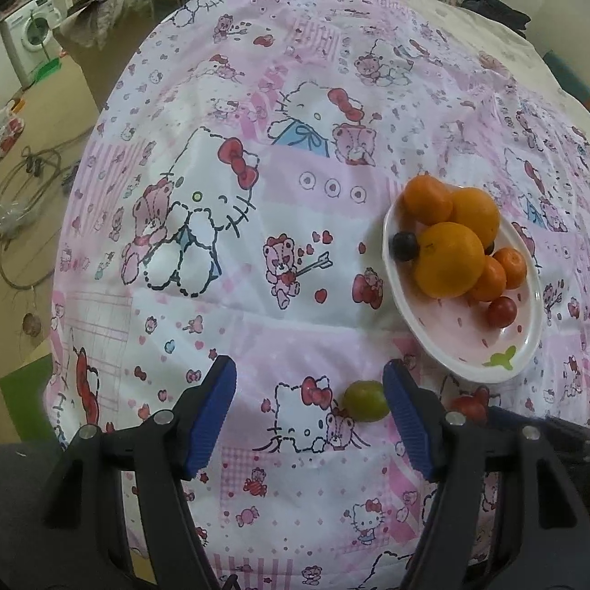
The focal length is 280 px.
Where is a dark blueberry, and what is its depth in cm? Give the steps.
Pixel: (404, 246)
Endpoints: (404, 231), (404, 262)
Size in the image = 262 − 231 = 31 px
Real size ≈ 2.4 cm
Depth = focal length × real size / size in the image = 280 × 2.4 / 31 = 21.7 cm
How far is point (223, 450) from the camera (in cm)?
14.5
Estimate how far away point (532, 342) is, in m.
0.20
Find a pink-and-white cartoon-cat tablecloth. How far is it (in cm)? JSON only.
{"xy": [261, 282], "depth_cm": 18.8}
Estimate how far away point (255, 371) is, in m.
0.17
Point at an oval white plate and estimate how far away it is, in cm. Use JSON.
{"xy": [515, 359], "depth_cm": 19.6}
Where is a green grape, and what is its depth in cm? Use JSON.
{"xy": [365, 400], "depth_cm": 16.8}
